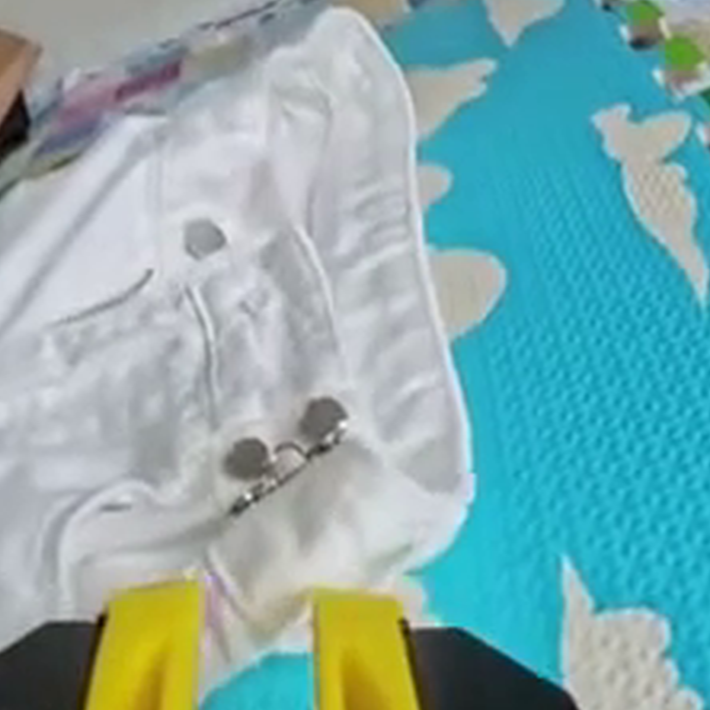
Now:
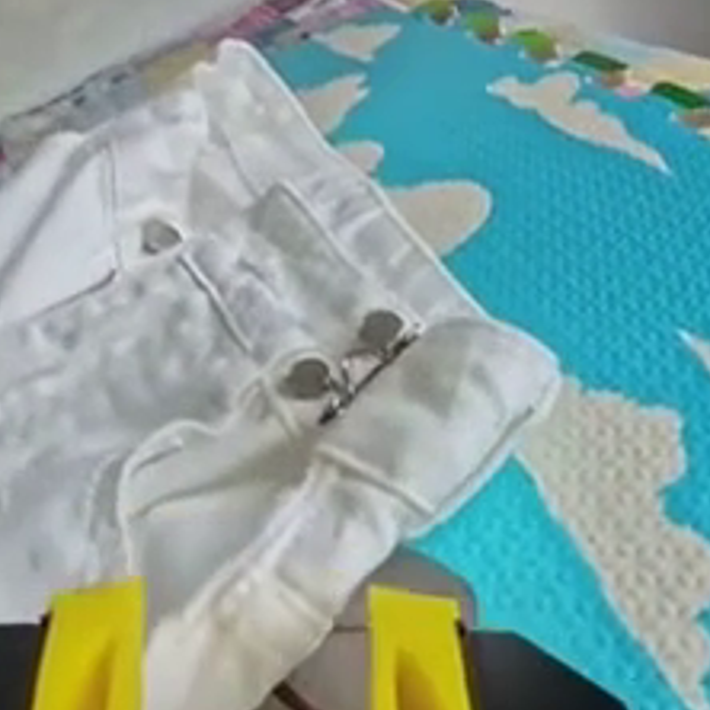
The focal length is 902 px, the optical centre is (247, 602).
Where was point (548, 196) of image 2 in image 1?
[575, 292]
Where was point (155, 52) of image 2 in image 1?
out of view
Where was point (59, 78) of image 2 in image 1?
out of view
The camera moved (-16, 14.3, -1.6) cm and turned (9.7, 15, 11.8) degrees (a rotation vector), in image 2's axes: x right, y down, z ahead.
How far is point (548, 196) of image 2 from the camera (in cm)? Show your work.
Match in image 1: (575, 292)
Lens distortion: too large to triangulate
Depth by eye: about 47.6 cm
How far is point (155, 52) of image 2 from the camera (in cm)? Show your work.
Match in image 1: out of view, so can't triangulate
Depth by eye: about 110.9 cm
